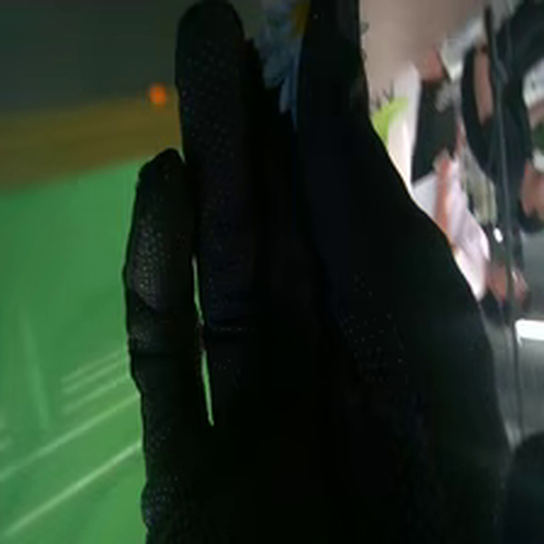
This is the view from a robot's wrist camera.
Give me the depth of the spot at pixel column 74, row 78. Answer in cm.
19.4
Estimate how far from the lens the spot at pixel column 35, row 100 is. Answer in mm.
197
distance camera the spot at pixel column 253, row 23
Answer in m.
0.216
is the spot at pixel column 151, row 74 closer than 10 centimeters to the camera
no
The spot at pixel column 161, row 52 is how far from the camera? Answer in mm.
204
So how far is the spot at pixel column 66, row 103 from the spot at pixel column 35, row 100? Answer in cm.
1.8
